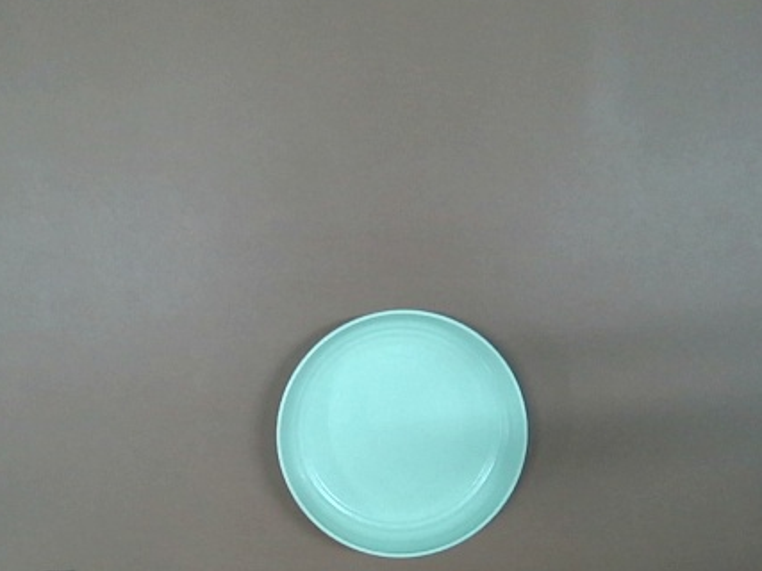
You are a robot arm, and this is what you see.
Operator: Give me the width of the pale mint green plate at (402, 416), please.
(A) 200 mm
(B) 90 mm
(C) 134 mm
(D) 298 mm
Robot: (A) 200 mm
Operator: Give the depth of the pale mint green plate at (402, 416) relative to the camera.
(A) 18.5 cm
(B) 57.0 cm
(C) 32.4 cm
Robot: (B) 57.0 cm
